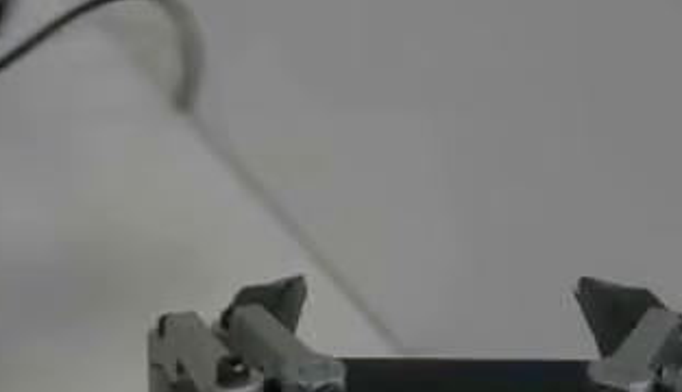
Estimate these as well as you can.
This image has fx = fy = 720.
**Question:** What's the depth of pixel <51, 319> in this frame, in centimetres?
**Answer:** 36.9 centimetres

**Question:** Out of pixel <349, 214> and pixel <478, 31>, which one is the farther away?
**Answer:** pixel <349, 214>

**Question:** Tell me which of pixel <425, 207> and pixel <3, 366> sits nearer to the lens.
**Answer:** pixel <3, 366>

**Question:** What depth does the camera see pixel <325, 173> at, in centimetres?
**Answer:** 50.1 centimetres

